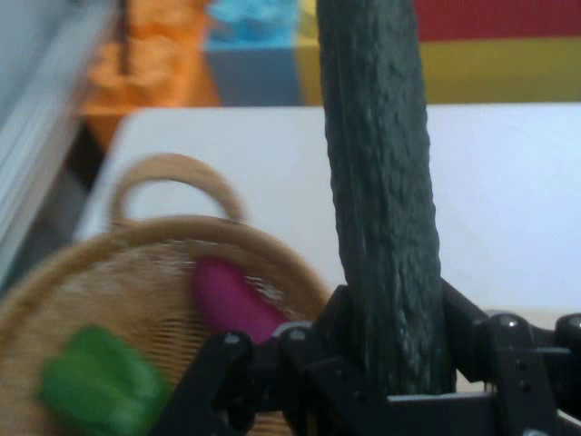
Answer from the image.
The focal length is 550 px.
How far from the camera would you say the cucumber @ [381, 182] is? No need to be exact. approximately 150 mm
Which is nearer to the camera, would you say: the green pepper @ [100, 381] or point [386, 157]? point [386, 157]
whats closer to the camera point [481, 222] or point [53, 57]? point [481, 222]
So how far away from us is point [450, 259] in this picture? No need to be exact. approximately 484 mm
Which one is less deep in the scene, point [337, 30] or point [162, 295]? point [337, 30]
